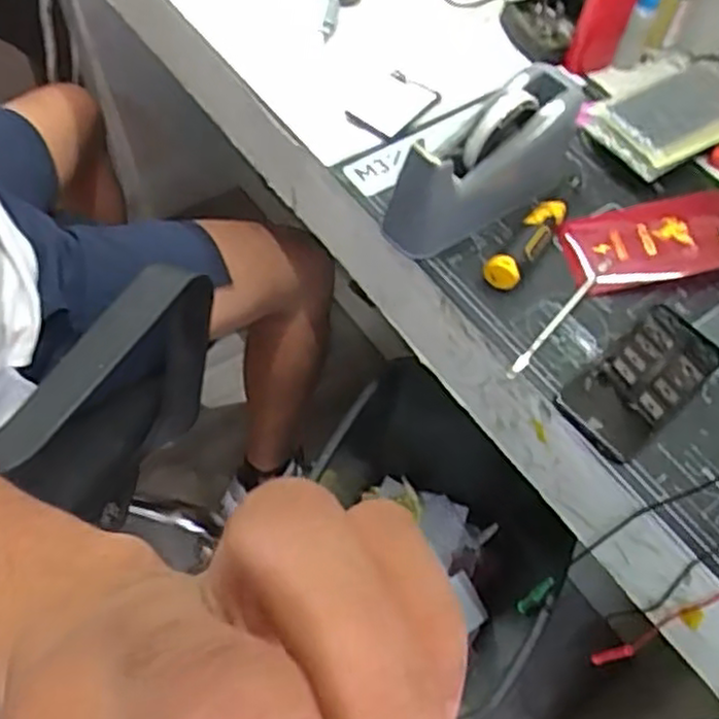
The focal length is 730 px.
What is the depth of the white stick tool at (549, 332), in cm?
65.0
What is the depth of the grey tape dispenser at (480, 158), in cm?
68.0
